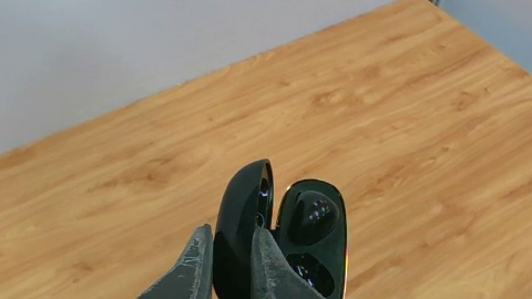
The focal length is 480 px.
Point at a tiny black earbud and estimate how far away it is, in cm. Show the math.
Location: (316, 216)
Edge pixels: (308, 244), (321, 193)
Size in pixels = √((321 − 308)² + (244 − 193)²) = 53 px
Physical size ≈ 1.7 cm
Distance = focal length × physical size ÷ size in pixels = 480 × 1.7 ÷ 53 = 15.4 cm
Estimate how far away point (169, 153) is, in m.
0.729
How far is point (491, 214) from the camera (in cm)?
67.3
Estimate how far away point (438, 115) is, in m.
0.786
